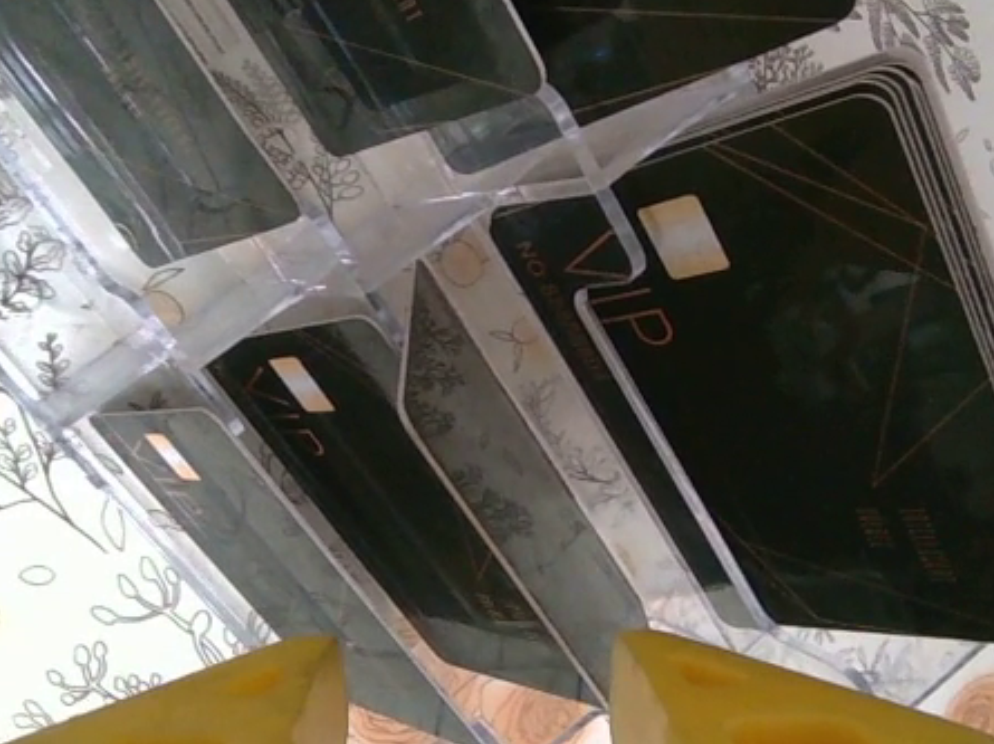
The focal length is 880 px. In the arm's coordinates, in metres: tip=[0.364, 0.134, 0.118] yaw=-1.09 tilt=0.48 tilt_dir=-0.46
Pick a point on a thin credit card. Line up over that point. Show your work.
Thin credit card: at (791, 340)
Where the gripper would land: (339, 503)
Error right in the image ≈ 0.046 m
Error up in the image ≈ 0.031 m
Image right, in the arm's axes = (cos(yaw), sin(yaw)) = (cos(-1.09), sin(-1.09)) = (0.462, -0.887)
Image up, in the arm's axes = (-sin(yaw), cos(yaw)) = (0.887, 0.462)
Move = error right × image right + error up × image up = 0.046 × (0.462, -0.887) + 0.031 × (0.887, 0.462) = (0.049, -0.026) m
Goal = tip + move = (0.364, 0.134) + (0.049, -0.026) = (0.413, 0.108) m
Length of the move = √(0.049² + (-0.026)²) = 0.055 m
Lined up to begin with (within 0.02 m)? 0.055 ≥ 0.02, so no
